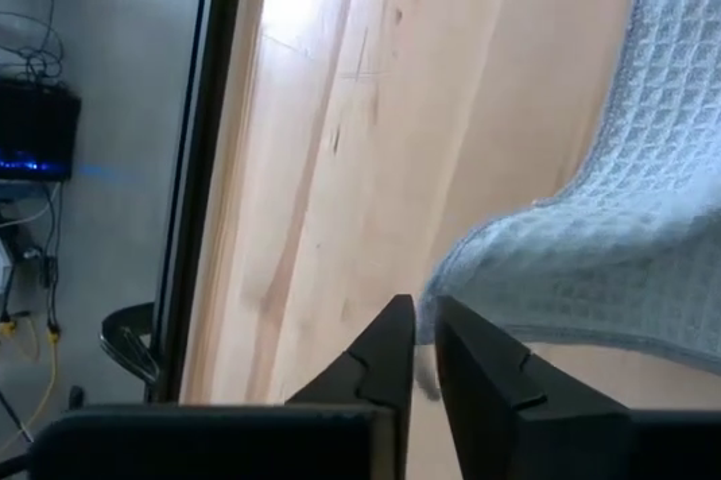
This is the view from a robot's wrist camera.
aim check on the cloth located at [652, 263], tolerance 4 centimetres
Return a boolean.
False

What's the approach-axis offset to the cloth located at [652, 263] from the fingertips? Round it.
The cloth located at [652, 263] lies ahead of the gripper tips, along the gripper axis, by 4 centimetres.

